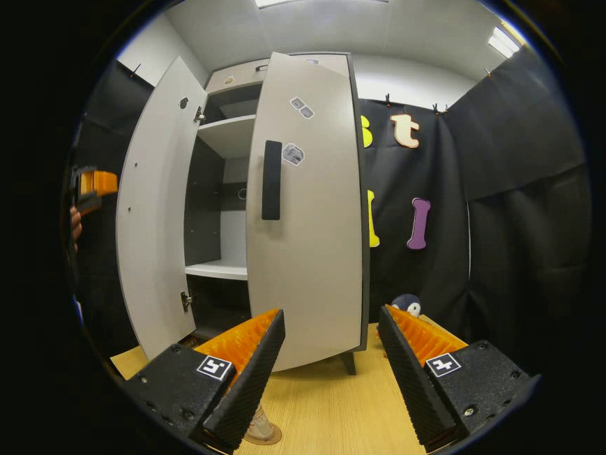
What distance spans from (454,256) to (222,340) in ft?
3.695

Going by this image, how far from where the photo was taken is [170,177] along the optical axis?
47.0 centimetres

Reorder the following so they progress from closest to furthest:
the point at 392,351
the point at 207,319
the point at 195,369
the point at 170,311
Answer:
the point at 195,369 < the point at 392,351 < the point at 170,311 < the point at 207,319

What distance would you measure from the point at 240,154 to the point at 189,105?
14.49 inches

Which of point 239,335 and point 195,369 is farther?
point 239,335

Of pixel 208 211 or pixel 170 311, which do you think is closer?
pixel 170 311

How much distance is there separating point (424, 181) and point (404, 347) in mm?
1034

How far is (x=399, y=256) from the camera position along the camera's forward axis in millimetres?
900

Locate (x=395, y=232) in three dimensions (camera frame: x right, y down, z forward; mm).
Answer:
(417, 20, 900)

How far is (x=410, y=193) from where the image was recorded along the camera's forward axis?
0.902 m

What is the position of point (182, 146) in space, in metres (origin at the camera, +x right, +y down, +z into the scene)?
(-0.364, -0.272, 0.492)

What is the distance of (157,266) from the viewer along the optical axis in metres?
0.422

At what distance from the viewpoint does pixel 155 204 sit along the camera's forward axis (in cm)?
41.8

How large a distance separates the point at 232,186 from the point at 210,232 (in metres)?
0.232

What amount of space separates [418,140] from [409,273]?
0.795 meters

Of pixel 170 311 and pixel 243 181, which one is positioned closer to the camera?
pixel 170 311

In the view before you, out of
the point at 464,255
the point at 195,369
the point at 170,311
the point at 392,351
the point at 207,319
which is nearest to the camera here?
the point at 195,369

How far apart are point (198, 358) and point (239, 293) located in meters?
0.779

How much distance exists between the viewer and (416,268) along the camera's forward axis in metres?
0.895

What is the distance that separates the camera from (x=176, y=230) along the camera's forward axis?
52.3cm

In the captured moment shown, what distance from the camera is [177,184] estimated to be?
51.1cm

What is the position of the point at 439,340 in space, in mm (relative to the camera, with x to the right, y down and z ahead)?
(72, 70, 79)

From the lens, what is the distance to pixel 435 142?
896mm
